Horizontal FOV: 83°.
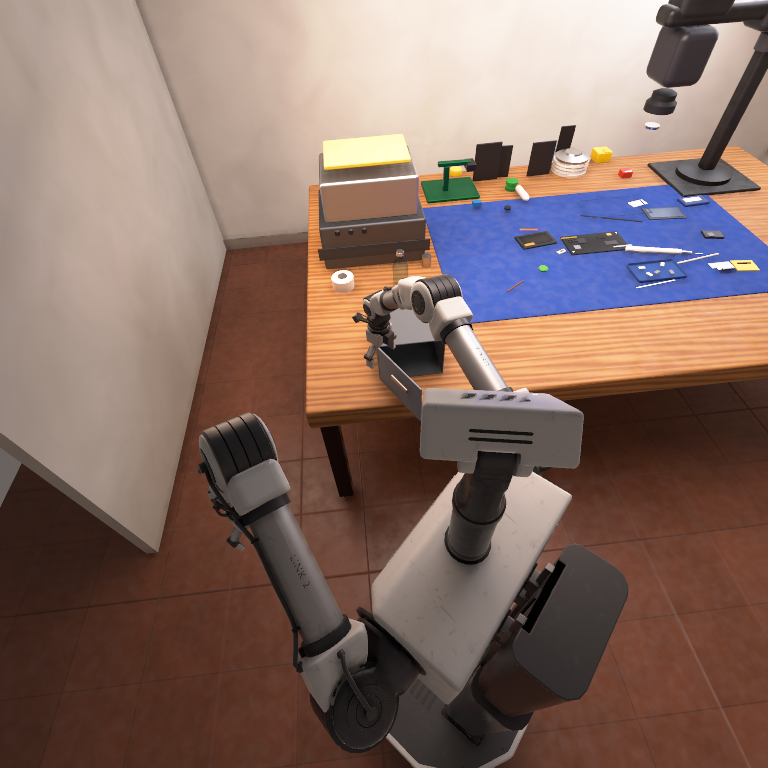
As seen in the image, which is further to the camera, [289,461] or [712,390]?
[712,390]

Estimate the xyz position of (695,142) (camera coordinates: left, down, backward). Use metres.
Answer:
(-2.345, -1.818, -3.272)

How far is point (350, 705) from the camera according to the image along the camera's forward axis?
551 mm

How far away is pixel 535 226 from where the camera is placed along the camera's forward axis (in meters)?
2.233

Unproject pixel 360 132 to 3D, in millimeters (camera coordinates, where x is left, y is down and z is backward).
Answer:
(161, -1724, -2980)

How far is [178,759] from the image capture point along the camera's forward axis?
4.971ft

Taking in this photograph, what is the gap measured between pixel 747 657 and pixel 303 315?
277.5 cm

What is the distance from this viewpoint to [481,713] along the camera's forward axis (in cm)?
89.5

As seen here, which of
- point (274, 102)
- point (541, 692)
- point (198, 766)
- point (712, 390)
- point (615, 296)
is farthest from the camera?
point (274, 102)

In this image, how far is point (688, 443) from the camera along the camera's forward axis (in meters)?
2.215

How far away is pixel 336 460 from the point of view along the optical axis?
184.2 cm

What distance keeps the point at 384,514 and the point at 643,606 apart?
112.1cm

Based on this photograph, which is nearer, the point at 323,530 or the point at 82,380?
the point at 82,380

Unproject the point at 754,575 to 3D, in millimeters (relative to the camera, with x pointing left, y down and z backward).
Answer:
(-1540, 796, -1808)

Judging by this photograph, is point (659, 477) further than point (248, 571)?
Yes

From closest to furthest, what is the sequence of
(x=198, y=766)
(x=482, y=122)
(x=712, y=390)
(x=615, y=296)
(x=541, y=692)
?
(x=541, y=692) → (x=198, y=766) → (x=615, y=296) → (x=712, y=390) → (x=482, y=122)

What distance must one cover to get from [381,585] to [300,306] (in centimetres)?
261.1

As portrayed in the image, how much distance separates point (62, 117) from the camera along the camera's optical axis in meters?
1.636

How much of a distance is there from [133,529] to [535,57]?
3.467 m

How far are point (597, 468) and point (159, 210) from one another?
2670 mm

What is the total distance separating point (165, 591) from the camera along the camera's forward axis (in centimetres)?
187.2

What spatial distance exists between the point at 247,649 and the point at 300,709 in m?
0.302

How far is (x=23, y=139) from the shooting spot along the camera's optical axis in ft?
4.675
